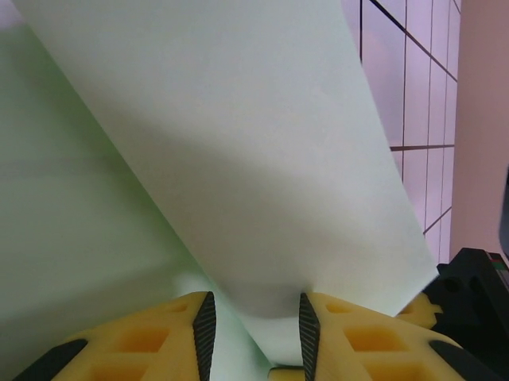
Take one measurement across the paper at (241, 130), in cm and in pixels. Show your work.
Real span ≈ 6.4 cm
Opposite edges: (151, 195), (356, 50)
Span in pixels = √((356 - 151)² + (195 - 50)²) = 251 px
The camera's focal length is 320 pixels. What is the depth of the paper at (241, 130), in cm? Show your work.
Distance = focal length · real span / span in pixels = 320 · 6.4 / 251 = 8.2 cm
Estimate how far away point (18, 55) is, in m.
0.07
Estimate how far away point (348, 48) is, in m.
0.08
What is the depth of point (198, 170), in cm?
8.0
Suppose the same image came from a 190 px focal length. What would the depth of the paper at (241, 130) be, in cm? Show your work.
Distance = focal length · real span / span in pixels = 190 · 6.4 / 251 = 4.8 cm
